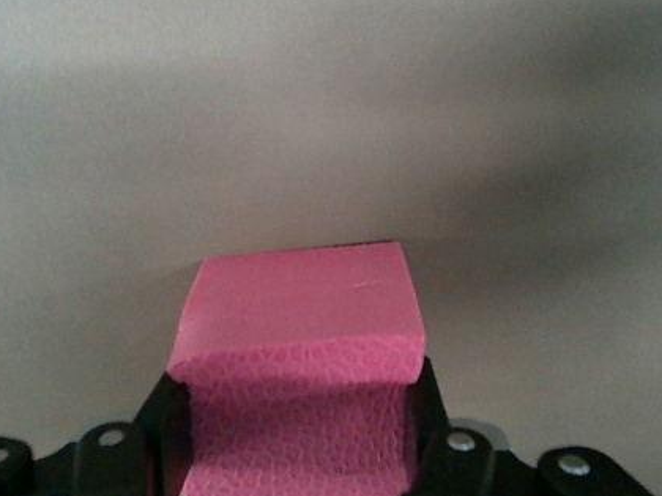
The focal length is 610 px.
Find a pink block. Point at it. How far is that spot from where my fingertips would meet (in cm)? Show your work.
Where the fingertips would meet: pixel (302, 404), depth ~ 16.4 cm
Pink block: pixel (298, 351), depth ~ 13.4 cm
Ahead = object depth - fingertip depth = 13.4 - 16.4 = -3.0 cm
Right of the fingertips ~ 0.1 cm
Down from the fingertips ~ -2.3 cm
Distance = sqrt(ahead**2 + right**2 + down**2) = sqrt((-3.0)**2 + 0.1**2 + (-2.3)**2) = 3.8 cm
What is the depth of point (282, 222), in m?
0.183
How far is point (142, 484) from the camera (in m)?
0.097
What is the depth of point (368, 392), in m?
0.136
